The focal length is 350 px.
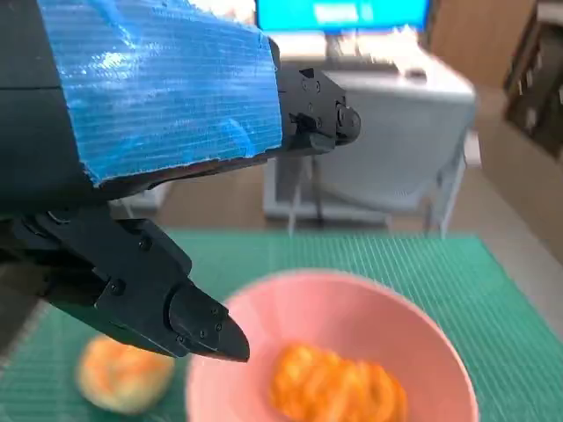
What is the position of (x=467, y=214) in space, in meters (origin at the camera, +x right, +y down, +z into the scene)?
(0.968, 0.009, 1.773)

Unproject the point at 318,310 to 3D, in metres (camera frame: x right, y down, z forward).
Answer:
(0.036, 0.093, 0.327)

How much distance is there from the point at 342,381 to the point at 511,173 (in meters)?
2.428

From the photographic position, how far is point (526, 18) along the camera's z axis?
9.202ft

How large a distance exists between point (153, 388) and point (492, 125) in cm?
335.2

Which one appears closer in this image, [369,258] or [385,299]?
[385,299]

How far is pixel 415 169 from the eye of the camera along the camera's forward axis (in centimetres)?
101.1

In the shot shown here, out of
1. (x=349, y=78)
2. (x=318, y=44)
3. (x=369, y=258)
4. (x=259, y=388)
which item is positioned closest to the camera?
(x=259, y=388)

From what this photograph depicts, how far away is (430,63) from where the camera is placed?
1.227 m

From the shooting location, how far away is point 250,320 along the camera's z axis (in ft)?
0.978

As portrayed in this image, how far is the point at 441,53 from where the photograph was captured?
312.4 cm

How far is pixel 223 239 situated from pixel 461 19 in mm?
3407

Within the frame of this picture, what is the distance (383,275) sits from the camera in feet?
1.506

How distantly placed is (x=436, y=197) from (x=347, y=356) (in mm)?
846

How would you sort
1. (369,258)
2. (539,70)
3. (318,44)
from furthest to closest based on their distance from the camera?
(539,70) > (318,44) > (369,258)

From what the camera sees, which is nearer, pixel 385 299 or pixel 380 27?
pixel 385 299

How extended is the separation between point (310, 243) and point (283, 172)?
97.2 cm

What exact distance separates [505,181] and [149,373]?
235.5 centimetres

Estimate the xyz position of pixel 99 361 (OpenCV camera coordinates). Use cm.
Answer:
(-15.7, 12.9, 29.7)

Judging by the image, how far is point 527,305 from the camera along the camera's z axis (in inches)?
16.86

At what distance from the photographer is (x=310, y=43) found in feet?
4.387

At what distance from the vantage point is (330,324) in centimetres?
33.1

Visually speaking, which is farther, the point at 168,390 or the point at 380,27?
the point at 380,27
